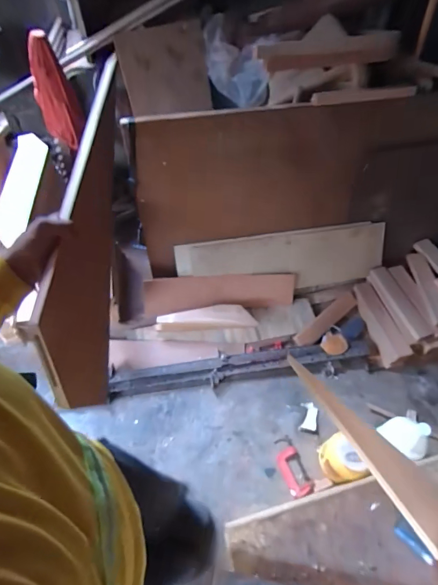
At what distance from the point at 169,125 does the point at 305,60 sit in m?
0.495

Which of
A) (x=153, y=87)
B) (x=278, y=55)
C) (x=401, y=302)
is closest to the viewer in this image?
(x=278, y=55)

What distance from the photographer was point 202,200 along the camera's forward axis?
51.06 inches

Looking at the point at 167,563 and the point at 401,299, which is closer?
the point at 167,563

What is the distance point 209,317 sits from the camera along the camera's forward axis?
1.572 m

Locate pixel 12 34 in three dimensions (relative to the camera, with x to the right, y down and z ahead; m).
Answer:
(-0.906, -1.130, 1.501)

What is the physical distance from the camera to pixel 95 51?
4.297 ft

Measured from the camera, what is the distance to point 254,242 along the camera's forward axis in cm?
154.7

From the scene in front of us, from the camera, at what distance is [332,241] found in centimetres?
162.2

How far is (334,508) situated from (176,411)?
0.911 metres

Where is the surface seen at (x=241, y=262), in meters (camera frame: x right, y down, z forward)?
(0.102, -0.138, 1.564)

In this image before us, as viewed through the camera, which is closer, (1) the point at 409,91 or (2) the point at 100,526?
(2) the point at 100,526

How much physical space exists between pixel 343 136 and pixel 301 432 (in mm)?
1156

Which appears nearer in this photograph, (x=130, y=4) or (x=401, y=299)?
(x=130, y=4)

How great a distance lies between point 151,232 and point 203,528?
1152 millimetres

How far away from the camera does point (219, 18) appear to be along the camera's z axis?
1.302m

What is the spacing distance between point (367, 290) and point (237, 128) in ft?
3.320

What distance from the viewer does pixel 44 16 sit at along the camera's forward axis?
4.775 ft

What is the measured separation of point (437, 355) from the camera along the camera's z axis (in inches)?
62.63

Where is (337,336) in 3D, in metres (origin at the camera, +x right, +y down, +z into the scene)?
(0.537, 0.200, 1.549)

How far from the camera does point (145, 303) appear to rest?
158.0 cm

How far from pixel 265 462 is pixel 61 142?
1.573 m

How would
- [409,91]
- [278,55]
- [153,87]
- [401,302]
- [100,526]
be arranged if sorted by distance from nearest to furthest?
[100,526], [278,55], [409,91], [153,87], [401,302]
